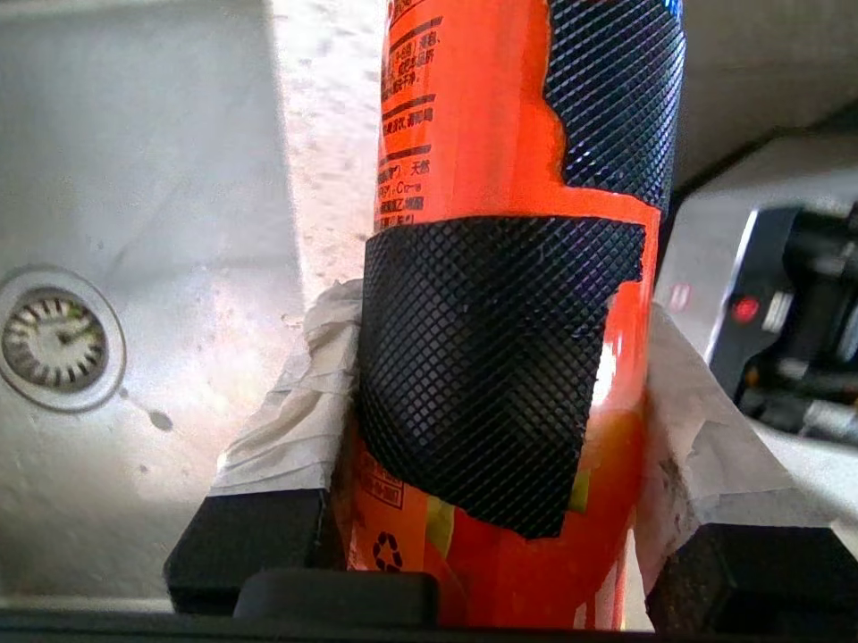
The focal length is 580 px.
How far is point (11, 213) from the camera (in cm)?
42.3
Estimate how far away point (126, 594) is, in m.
0.494
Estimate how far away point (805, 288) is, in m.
0.794
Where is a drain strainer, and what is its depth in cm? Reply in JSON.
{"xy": [55, 340], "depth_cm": 44.2}
